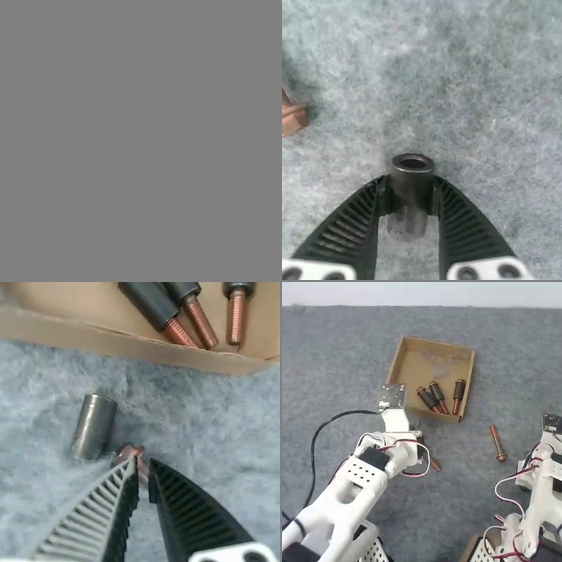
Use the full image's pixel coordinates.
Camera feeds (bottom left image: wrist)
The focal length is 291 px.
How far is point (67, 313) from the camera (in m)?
0.149
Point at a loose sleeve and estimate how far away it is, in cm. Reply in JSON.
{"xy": [93, 426], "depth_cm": 13.8}
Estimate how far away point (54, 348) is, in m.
0.145
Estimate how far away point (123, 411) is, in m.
0.150
